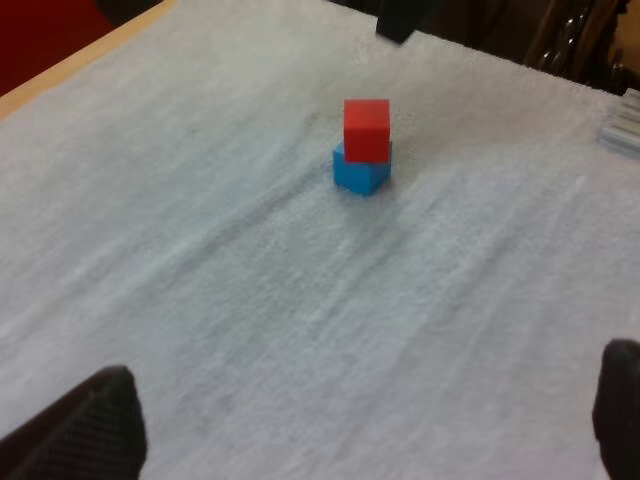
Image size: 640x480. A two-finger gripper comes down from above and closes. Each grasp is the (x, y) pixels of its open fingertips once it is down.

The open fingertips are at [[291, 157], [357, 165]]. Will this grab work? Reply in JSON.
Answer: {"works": false, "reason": "slips"}

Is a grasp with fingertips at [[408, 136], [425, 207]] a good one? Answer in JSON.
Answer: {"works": false, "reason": "misses"}

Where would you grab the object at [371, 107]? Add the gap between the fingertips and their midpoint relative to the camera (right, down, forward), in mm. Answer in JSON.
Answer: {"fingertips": [[333, 144], [401, 142]], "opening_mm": 59, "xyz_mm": [30, -94, 532]}

